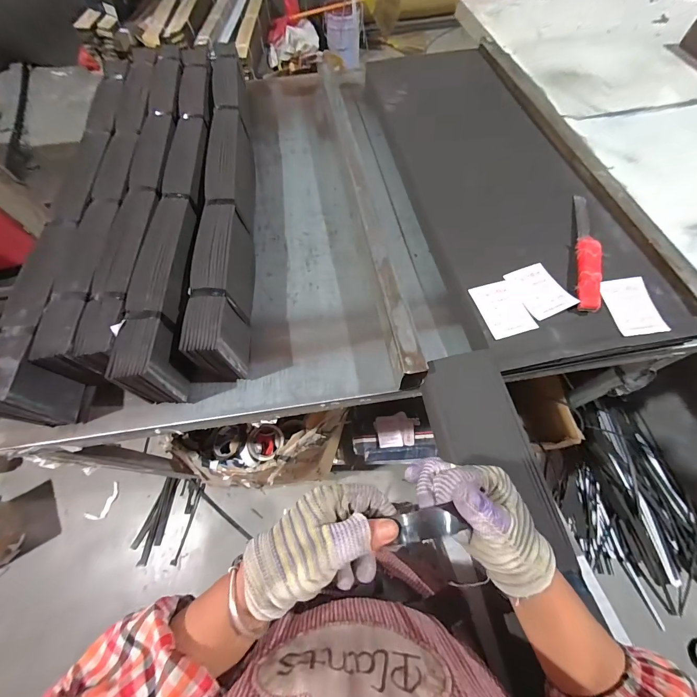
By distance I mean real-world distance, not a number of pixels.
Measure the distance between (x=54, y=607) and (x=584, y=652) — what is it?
1593 millimetres

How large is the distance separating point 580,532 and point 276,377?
123.0cm

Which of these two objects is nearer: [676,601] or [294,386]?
[294,386]

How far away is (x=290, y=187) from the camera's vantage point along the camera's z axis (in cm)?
78.9

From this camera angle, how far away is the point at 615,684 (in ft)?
0.752

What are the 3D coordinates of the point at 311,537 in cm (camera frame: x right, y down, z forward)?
(-2.7, 13.8, 22.8)

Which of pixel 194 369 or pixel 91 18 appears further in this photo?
pixel 91 18

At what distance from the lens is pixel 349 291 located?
25.07 inches

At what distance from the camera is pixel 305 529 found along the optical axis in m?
0.233

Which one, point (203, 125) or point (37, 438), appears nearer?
point (37, 438)

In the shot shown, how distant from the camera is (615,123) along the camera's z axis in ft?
2.843

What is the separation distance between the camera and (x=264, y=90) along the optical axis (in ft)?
3.182

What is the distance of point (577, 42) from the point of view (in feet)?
3.400

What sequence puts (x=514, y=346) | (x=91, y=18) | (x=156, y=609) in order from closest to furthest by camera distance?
(x=156, y=609) → (x=514, y=346) → (x=91, y=18)

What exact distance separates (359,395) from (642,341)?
17.96 inches

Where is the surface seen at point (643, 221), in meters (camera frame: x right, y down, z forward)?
(0.560, -0.241, 0.592)

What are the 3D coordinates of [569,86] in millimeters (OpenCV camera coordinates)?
(683, -810, 967)

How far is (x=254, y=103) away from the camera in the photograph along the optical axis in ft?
3.148

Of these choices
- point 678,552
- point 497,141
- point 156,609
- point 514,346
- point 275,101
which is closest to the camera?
point 156,609

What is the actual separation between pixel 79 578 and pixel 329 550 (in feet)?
4.798

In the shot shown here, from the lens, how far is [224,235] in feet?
1.877

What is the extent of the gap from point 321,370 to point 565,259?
0.494 m

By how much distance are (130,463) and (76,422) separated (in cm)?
31.5
